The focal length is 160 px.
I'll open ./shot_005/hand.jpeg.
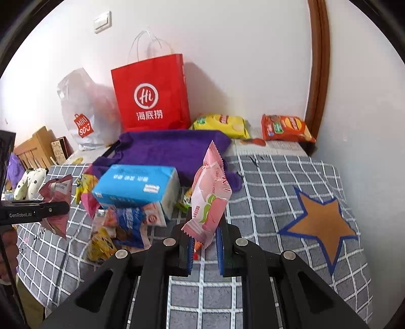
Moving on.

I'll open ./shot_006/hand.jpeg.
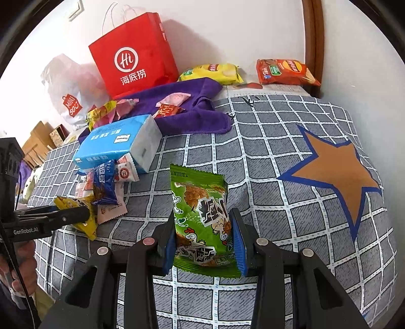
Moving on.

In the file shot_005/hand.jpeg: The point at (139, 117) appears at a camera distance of 0.460 meters.
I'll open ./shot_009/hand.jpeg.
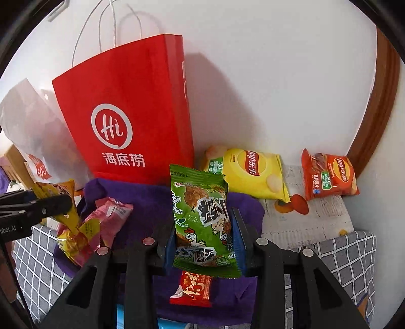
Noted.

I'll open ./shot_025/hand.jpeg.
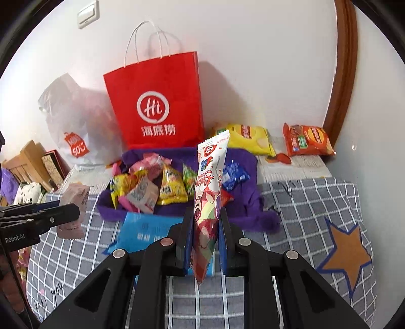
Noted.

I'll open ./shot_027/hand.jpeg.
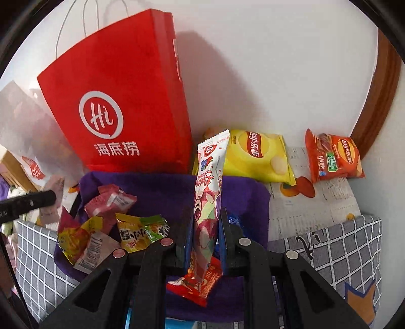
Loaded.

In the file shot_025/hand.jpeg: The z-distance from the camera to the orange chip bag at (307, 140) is 0.405 meters.
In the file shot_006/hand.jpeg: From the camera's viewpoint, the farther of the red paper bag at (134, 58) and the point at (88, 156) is the red paper bag at (134, 58).
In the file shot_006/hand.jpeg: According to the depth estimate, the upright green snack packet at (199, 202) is 0.095 meters from the camera.
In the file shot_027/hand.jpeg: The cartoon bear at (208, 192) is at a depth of 0.106 meters.
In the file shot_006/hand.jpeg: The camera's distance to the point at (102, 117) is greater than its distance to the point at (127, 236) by 0.146 meters.
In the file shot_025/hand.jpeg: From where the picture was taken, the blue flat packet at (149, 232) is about 0.213 meters away.
